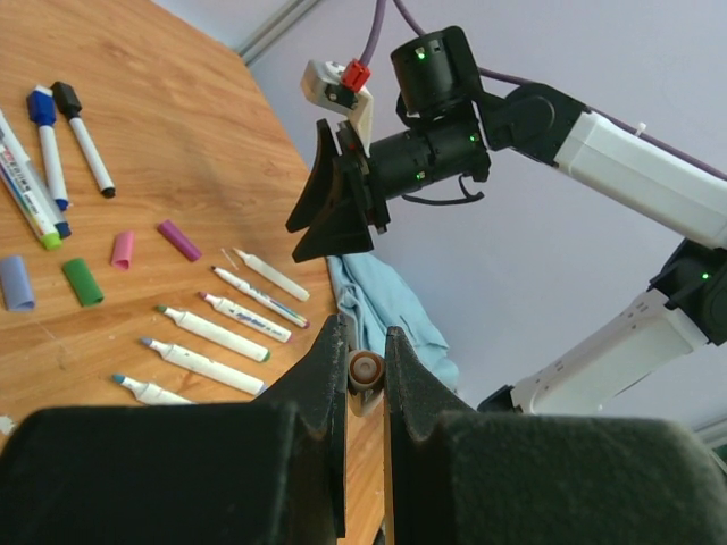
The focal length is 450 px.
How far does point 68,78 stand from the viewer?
1.244 ft

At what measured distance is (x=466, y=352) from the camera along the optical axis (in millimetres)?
842

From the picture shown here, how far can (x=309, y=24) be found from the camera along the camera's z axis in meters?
0.84

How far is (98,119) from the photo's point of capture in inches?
15.13

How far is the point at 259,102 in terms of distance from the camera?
2.550 feet

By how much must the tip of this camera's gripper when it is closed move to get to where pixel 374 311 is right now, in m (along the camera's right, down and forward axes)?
(0.006, 0.032, 0.489)

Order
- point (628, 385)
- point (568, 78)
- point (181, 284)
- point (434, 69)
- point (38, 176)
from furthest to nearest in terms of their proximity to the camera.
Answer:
point (568, 78) → point (628, 385) → point (434, 69) → point (181, 284) → point (38, 176)

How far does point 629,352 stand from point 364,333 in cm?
29.7

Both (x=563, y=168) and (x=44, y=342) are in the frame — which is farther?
(x=563, y=168)

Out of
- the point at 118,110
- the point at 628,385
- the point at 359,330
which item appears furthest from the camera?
the point at 359,330

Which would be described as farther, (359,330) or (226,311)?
(359,330)

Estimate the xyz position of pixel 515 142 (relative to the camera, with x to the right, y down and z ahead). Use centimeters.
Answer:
(12.9, -11.9, 39.3)

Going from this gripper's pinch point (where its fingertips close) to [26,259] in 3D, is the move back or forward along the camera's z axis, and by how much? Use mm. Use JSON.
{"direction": "forward", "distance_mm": 111}

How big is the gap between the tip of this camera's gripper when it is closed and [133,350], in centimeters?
21.2

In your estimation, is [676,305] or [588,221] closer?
[676,305]

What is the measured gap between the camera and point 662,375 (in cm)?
73.6

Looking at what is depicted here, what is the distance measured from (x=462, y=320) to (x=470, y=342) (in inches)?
1.73

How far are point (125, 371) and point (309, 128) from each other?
68.2 centimetres

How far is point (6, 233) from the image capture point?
0.848 feet

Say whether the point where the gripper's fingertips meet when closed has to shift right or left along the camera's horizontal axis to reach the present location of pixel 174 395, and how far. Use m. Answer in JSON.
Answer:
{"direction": "left", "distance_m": 0.127}

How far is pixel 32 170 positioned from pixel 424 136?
0.30 metres

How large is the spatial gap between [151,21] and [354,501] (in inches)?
25.10

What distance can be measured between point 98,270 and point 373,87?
65.3 centimetres

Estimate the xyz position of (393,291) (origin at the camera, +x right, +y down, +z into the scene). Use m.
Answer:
(0.038, 0.024, 0.739)

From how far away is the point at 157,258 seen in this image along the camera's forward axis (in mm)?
355

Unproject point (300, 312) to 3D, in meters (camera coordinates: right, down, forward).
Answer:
(-0.080, 0.041, 0.506)

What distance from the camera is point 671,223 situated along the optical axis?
1.322ft
